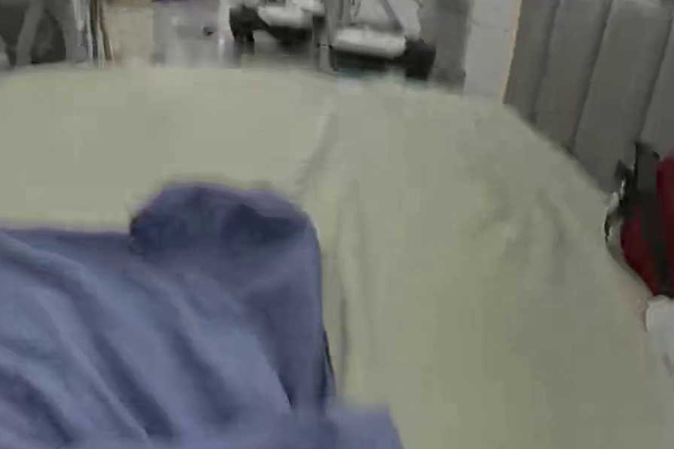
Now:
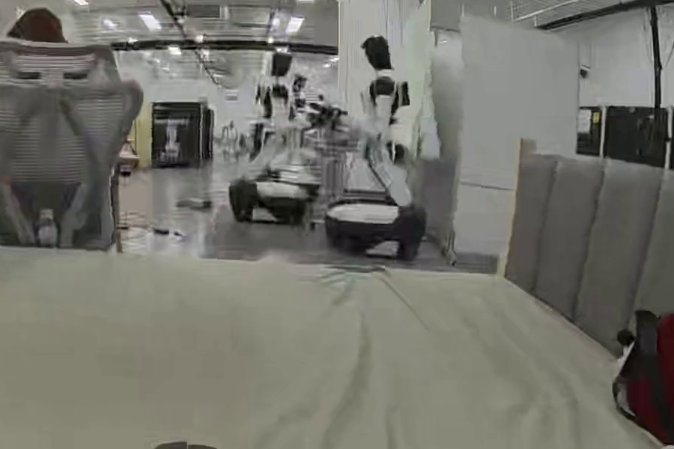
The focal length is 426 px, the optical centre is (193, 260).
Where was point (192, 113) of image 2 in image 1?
out of view
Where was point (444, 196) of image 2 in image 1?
[456, 35]
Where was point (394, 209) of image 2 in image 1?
[401, 39]
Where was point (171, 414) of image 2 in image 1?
[107, 198]
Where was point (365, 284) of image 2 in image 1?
[346, 93]
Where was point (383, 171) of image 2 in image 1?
[392, 0]
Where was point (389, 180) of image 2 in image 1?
[398, 9]
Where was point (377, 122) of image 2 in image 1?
out of view
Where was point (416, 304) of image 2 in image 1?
[398, 111]
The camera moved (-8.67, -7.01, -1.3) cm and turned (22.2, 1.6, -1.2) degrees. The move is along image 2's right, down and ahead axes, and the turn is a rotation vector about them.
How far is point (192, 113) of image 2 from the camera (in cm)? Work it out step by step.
In image 1: out of view, so can't triangulate
Depth by eye ≈ 692.8 cm
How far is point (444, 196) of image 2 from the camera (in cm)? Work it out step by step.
In image 1: (456, 35)
Lens distortion: too large to triangulate
Depth by eye ≈ 286.4 cm
